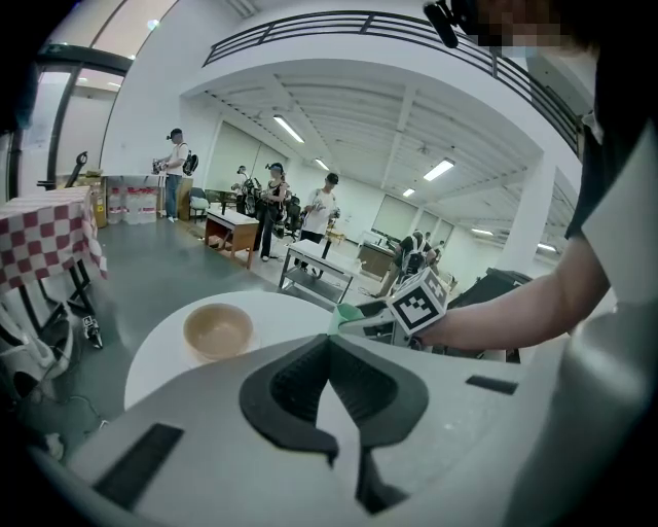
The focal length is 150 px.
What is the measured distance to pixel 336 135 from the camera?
296.9 centimetres

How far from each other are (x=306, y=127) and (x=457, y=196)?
3.948m

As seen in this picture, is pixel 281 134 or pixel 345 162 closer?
pixel 281 134

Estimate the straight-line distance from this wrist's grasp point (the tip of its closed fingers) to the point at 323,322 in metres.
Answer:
0.321

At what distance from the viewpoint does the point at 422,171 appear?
3017 mm

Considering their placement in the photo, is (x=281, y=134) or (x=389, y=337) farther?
(x=281, y=134)

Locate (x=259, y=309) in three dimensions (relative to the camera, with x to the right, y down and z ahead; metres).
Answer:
(-0.170, 0.122, 0.365)

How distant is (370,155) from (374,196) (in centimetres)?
154.4

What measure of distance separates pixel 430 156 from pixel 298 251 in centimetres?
306.3

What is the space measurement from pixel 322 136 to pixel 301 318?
14.213 ft

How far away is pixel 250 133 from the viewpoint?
10.775 feet

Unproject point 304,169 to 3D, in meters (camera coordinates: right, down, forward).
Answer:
(-0.774, -3.212, 4.918)

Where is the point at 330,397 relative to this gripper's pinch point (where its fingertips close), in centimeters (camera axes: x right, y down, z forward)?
(-0.1, 20.1, 12.4)

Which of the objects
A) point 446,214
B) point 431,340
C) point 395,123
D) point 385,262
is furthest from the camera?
point 446,214

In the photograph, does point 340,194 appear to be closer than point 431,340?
No

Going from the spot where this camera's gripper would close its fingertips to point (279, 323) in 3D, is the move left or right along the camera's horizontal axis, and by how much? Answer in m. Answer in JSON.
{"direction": "left", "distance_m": 0.123}

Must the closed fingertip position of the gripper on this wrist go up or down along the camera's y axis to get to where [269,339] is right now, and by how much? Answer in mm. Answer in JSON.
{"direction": "down", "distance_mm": 111}

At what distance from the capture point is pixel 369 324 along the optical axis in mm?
270

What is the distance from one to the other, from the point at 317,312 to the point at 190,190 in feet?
13.101

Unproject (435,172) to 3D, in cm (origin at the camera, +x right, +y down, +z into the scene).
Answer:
(197.0, -161.8, 225.2)

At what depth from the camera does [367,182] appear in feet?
15.232

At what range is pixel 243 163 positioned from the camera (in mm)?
3732

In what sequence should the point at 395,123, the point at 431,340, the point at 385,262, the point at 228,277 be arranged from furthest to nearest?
the point at 385,262, the point at 395,123, the point at 228,277, the point at 431,340

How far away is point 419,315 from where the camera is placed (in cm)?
20.9

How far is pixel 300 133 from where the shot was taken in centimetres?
333.0

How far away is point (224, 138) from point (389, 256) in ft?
16.287

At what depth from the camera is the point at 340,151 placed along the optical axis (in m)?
3.871
